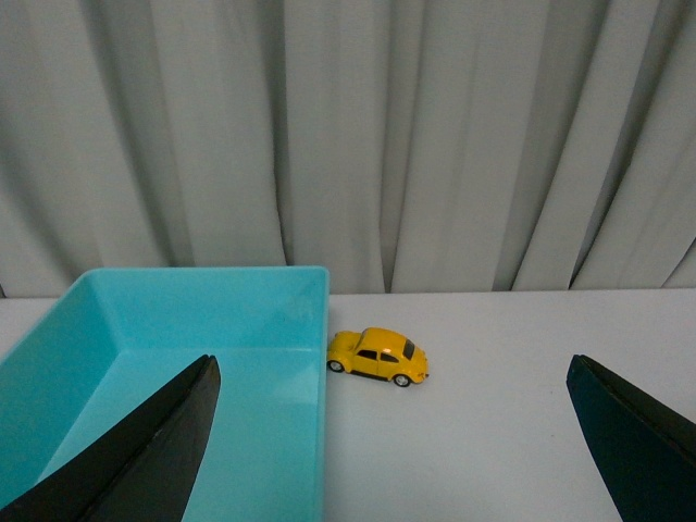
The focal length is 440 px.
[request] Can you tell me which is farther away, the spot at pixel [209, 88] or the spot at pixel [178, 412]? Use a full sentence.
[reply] Comparing the spot at pixel [209, 88] with the spot at pixel [178, 412], the object at greater depth is the spot at pixel [209, 88].
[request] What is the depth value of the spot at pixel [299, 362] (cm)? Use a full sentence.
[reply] In camera coordinates, the spot at pixel [299, 362] has a depth of 46.3 cm.
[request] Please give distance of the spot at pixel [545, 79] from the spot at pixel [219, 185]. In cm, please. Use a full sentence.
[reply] The spot at pixel [219, 185] lies at a distance from the spot at pixel [545, 79] of about 36.0 cm.
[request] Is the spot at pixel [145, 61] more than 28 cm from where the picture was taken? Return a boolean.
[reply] true
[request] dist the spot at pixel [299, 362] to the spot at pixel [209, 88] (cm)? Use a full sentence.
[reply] The distance separating the spot at pixel [299, 362] and the spot at pixel [209, 88] is roughly 28.9 cm.
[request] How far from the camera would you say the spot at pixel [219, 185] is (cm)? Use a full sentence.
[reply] From the viewpoint of this photo, the spot at pixel [219, 185] is 47.4 cm away.
